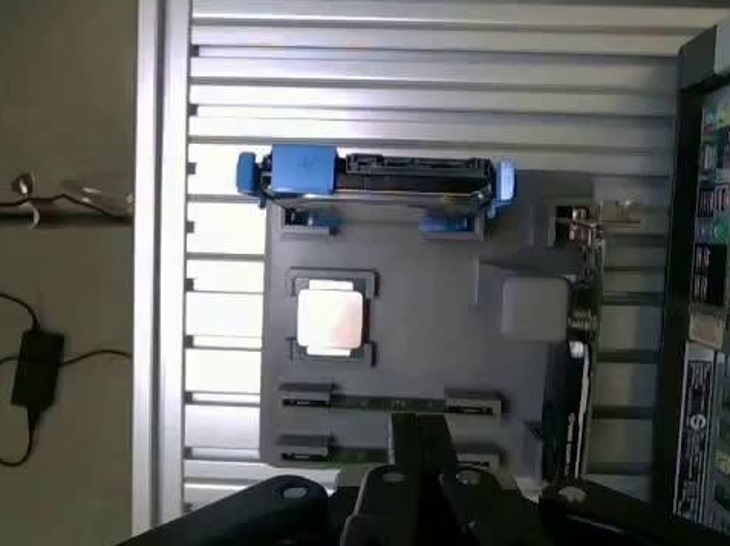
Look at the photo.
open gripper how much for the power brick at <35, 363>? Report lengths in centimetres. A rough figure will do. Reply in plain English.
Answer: The estimated width of the power brick at <35, 363> is 9 cm.
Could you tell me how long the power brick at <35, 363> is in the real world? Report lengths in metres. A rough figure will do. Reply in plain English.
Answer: The maximum extent of the power brick at <35, 363> is roughly 0.19 m.
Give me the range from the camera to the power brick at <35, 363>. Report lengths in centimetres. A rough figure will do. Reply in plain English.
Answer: The depth of the power brick at <35, 363> is 126 cm.
